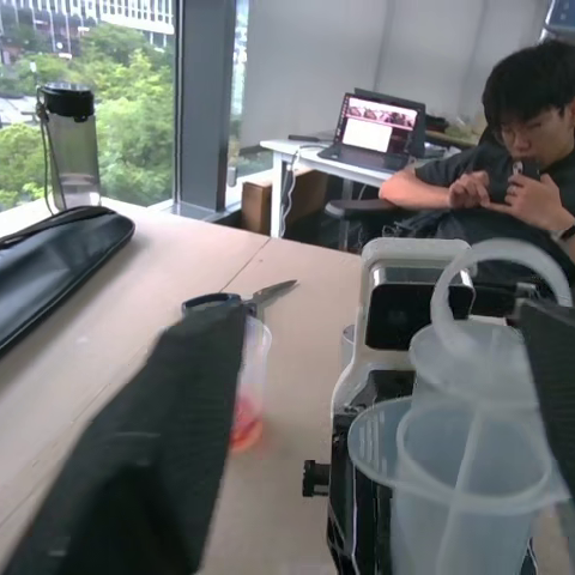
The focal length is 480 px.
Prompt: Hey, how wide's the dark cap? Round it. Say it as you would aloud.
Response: Six centimetres

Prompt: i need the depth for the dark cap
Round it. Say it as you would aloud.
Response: Sixty-seven centimetres

